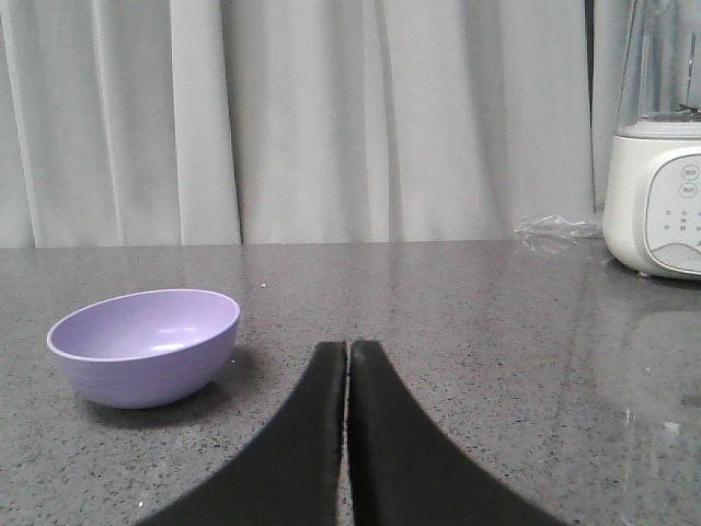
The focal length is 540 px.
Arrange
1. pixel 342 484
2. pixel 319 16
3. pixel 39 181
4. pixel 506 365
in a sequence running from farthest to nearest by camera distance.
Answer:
1. pixel 39 181
2. pixel 319 16
3. pixel 506 365
4. pixel 342 484

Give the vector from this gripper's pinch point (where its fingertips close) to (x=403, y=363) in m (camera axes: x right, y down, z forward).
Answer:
(0.045, 0.069, 0.340)

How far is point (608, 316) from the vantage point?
1.804 feet

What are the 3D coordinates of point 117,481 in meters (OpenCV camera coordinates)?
(-0.136, 0.138, 0.323)

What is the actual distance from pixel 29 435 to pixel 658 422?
0.421 m

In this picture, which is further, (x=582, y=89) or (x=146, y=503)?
(x=582, y=89)

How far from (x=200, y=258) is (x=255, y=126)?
0.720 feet

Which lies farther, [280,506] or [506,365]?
[506,365]

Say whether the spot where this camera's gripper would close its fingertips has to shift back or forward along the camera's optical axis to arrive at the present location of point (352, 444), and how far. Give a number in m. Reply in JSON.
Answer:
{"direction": "back", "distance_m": 0.018}

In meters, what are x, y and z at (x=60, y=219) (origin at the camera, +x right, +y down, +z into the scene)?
(-0.452, -0.041, 0.862)

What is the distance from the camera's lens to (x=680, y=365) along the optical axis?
446 mm

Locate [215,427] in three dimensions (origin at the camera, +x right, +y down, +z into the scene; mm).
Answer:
(-92, 124, 373)

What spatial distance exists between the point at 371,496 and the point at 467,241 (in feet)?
2.647

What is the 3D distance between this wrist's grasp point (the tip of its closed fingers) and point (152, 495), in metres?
0.246

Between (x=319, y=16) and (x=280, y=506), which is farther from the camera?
(x=319, y=16)

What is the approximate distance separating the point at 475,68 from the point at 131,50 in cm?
50.1

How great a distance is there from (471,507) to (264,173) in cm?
82.2

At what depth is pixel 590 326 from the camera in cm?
52.7

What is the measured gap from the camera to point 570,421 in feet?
1.225

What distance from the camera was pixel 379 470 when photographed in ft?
0.233

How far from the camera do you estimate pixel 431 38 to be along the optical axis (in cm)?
79.9

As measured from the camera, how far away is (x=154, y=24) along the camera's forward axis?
803 mm

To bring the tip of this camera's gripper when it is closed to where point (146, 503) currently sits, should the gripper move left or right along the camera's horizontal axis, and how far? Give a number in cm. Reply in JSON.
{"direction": "left", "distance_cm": 11.3}

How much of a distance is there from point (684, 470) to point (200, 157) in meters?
0.708

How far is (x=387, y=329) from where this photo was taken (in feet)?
1.738

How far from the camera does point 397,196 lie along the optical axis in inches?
34.02

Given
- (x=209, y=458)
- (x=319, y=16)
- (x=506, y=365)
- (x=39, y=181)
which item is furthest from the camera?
(x=39, y=181)
